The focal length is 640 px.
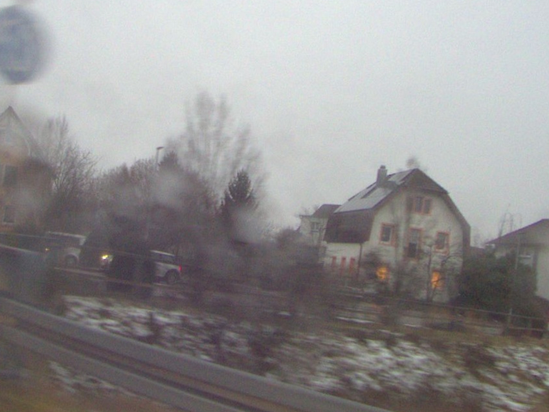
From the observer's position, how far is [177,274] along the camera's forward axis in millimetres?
18110

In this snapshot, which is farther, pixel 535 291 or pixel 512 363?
pixel 535 291

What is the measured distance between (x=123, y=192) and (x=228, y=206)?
29.6 m

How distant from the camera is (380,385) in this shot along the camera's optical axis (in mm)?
15354

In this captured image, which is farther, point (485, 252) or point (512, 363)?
point (485, 252)

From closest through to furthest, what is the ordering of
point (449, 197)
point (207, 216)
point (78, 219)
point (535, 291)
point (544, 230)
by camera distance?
point (207, 216) → point (78, 219) → point (535, 291) → point (449, 197) → point (544, 230)

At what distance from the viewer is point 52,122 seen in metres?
5.14

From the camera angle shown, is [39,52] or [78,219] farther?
[78,219]

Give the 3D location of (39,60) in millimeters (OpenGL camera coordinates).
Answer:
(-1932, 1154, -5070)

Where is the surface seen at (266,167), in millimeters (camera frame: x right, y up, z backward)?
(-291, 1101, -19172)

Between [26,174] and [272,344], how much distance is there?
24.4 m

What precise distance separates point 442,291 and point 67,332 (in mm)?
44910

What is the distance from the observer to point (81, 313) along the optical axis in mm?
12596

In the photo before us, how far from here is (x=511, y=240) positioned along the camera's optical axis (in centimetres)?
5502

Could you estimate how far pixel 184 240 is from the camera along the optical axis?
17911 millimetres

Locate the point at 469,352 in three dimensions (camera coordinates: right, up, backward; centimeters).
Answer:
(596, -441, -2086)

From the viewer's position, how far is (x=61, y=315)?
40.6ft

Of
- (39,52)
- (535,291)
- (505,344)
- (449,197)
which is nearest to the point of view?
(39,52)

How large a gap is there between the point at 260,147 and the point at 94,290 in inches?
269

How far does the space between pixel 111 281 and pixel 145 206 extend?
13.6ft

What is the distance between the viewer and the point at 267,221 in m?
19.5

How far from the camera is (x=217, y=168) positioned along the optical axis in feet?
59.4

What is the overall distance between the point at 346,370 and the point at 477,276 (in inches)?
1472
